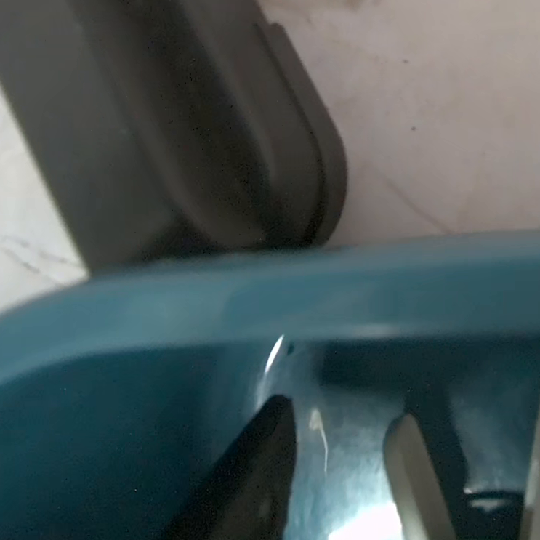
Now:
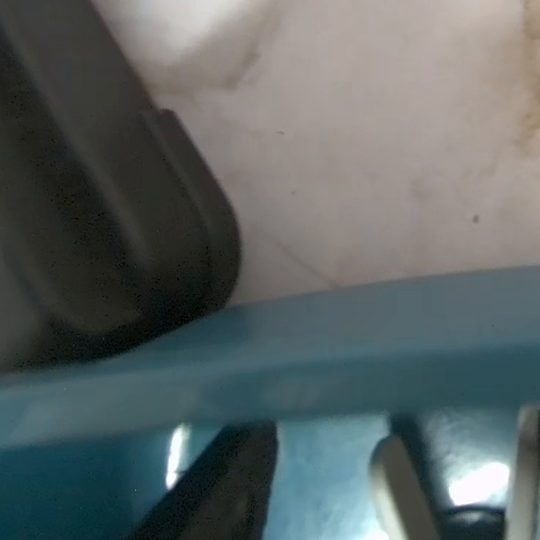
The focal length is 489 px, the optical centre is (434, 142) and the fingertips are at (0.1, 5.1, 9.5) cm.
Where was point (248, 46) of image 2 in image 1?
out of view
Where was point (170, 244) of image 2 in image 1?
[292, 164]
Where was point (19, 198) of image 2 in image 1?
[147, 83]
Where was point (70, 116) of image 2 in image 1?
[197, 5]
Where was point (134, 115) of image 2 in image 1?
[251, 23]
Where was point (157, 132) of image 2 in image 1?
[273, 45]
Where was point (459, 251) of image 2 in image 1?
out of view
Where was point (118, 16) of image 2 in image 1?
out of view
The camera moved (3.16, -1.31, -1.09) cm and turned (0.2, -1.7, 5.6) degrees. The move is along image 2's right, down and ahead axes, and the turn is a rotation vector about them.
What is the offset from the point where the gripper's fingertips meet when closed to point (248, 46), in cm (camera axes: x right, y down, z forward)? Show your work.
In image 1: out of view, so can't triangulate
Depth ≈ 11.6 cm
Right of the camera ≈ -4.4 cm
Down from the camera ≈ -2.1 cm
Offset = (right, down, depth) - fingertips = (-4.4, -2.1, 11.6) - (0.1, 5.1, 9.5) = (-4.5, -7.2, 2.1) cm
Is that point where the fingertips would close? no
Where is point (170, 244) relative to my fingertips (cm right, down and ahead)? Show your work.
In image 1: (292, 164)
Lens distortion: small
Without the rotation = (292, 164) rotated by (-0.2, 1.7, -5.6) degrees = (310, 178)
Parallax in x = 310 - 170 = 140 px
Pixels from centre = 310 - 434 = -124 px
Depth = (focal length × move right - pixels from centre × move ahead) / parallax = (489 × 3.16 - (-124) × (-1.09)) / 140 = (1545.24 - 135.16) / 140 = 1410.08 / 140 = 10.1 cm
Right of the camera = (x - centre x) × depth / focal length = (170 - 434) × 10.1 / 489 = -5.5 cm
Down from the camera = (y - centre y) × depth / focal length = (244 - 142) × 10.1 / 489 = 2.1 cm
Offset = (right, down, depth) - fingertips = (-5.5, 2.1, 10.1) - (0.1, 5.1, 9.5) = (-5.6, -3.0, 0.6) cm
Is that point where the fingertips would close? no
